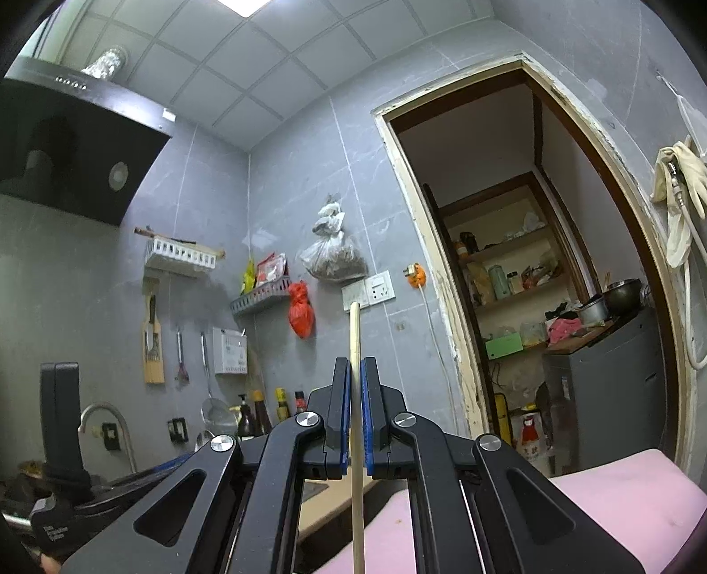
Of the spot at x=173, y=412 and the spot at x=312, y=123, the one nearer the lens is the spot at x=173, y=412.
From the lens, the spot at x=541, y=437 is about 1132 mm away.
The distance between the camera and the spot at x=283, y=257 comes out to 1049 mm.
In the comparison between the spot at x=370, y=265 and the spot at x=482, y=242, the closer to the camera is the spot at x=370, y=265.
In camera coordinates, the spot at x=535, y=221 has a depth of 1678 mm.
